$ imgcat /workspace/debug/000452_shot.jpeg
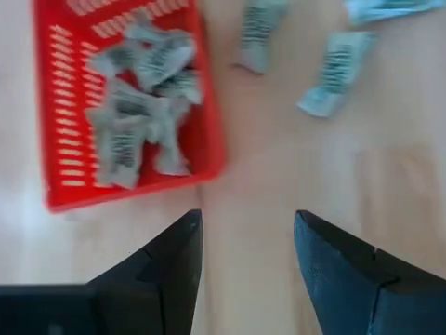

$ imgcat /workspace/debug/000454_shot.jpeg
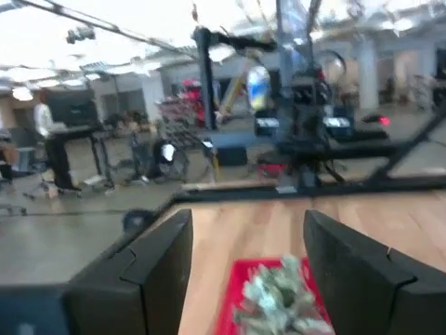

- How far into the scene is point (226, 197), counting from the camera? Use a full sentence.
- The distance from the camera to point (226, 197) is 792mm.
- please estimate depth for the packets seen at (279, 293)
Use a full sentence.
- The camera sees the packets seen at (279, 293) at a depth of 304mm.
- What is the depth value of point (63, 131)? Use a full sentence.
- The camera is separated from point (63, 131) by 3953mm.
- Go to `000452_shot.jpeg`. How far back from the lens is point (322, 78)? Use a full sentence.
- From where the picture was taken, point (322, 78) is about 192mm away.
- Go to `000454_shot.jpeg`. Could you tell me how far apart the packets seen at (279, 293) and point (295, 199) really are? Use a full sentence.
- The real-world distance between the packets seen at (279, 293) and point (295, 199) is approximately 449mm.
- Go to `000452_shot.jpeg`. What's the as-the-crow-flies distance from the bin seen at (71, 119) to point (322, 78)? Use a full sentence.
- A string stretched from the bin seen at (71, 119) to point (322, 78) would measure 169mm.
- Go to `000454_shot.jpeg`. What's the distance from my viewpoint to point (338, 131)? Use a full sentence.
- The depth of point (338, 131) is 607mm.
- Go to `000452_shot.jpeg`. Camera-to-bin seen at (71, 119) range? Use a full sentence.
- The range from the camera to the bin seen at (71, 119) is 204mm.
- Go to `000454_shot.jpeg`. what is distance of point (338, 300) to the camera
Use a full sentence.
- Point (338, 300) sits 81mm from the camera.
